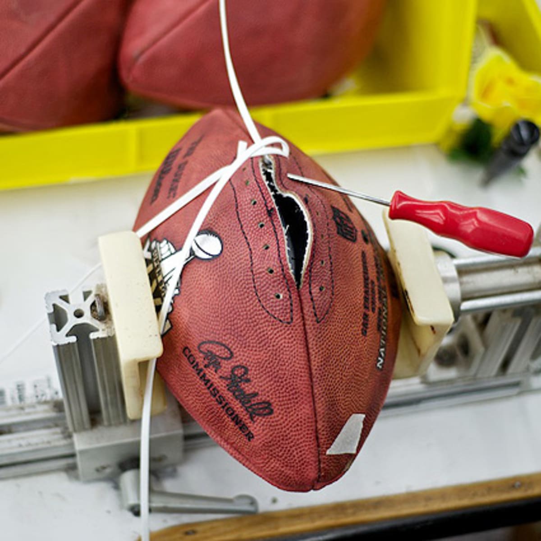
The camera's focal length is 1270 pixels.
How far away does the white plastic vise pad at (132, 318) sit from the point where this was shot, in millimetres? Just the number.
864
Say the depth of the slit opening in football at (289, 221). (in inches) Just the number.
34.4
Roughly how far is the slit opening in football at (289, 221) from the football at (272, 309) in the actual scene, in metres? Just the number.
0.065
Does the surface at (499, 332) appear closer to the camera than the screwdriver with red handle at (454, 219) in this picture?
No
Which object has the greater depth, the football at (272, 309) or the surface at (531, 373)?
surface at (531, 373)
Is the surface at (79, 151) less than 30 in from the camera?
No
